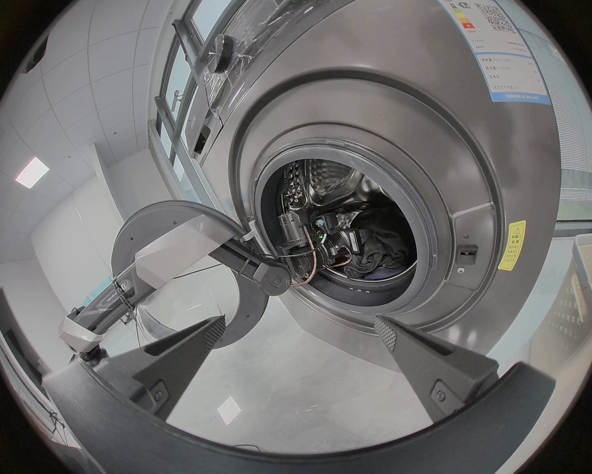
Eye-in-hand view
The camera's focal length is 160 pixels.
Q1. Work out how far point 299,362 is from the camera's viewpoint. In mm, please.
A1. 508 millimeters

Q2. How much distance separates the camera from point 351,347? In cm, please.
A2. 41.5 centimeters

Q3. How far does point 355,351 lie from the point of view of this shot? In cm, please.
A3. 41.5 centimeters

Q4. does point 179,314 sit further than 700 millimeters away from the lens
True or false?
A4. false

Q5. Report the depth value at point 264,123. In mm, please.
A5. 182 millimeters

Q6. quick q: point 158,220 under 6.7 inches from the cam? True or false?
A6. false

